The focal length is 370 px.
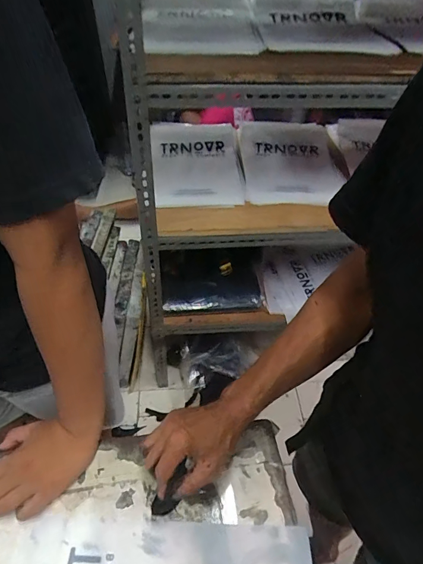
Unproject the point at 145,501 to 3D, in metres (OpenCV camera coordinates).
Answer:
(-0.084, 0.281, 0.477)

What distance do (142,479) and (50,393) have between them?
220 mm

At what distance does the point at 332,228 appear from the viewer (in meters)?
0.893

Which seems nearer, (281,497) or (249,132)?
(281,497)

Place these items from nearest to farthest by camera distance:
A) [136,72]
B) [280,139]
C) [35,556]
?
[35,556] → [136,72] → [280,139]

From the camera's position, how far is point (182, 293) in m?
1.160

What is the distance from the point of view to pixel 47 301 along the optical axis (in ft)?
1.318

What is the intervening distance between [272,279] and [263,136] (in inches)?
17.64

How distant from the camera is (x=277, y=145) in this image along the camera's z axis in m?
1.106

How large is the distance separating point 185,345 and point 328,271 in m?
0.595

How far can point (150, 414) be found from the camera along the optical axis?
133.9 centimetres

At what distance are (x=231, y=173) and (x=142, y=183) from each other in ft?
1.178

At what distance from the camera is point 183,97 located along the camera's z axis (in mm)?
630

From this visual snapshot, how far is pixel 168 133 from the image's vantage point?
1.083 m

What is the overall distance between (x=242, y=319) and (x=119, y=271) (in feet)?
1.426

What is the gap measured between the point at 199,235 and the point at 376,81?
466 millimetres

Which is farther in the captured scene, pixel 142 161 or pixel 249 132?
pixel 249 132

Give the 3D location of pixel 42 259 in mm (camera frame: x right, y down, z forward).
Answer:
(-168, -23, 371)

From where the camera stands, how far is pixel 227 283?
1197mm

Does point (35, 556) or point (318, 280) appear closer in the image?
point (35, 556)

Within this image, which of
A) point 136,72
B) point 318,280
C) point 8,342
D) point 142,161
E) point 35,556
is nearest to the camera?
point 35,556

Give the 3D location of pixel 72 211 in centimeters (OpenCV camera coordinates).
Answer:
(-14.0, -7.1, 37.6)

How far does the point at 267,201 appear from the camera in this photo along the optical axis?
94.5 cm
